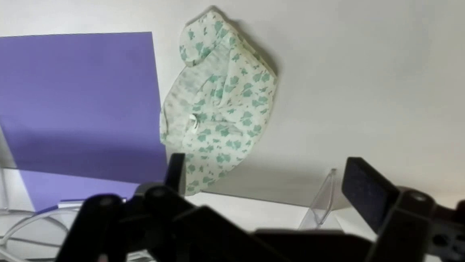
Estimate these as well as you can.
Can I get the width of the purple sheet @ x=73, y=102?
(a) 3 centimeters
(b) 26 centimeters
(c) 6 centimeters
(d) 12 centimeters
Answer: b
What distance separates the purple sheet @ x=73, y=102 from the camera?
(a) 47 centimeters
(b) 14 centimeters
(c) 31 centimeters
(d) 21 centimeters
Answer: a
